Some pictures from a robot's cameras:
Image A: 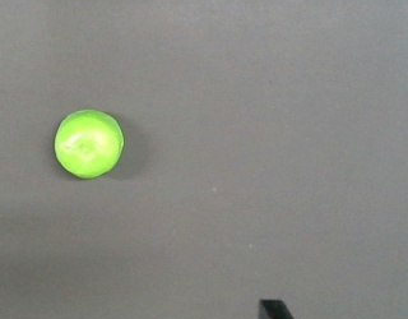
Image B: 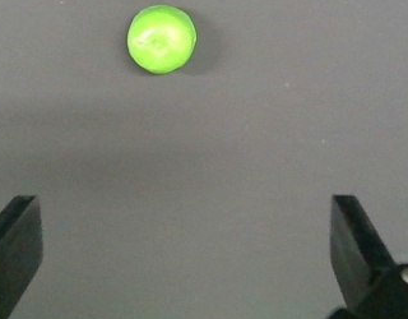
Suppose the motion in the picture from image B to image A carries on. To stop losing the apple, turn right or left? left
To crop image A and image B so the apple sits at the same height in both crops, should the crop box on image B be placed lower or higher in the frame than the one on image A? higher
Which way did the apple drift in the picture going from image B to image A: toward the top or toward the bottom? toward the bottom
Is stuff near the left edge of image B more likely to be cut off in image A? yes
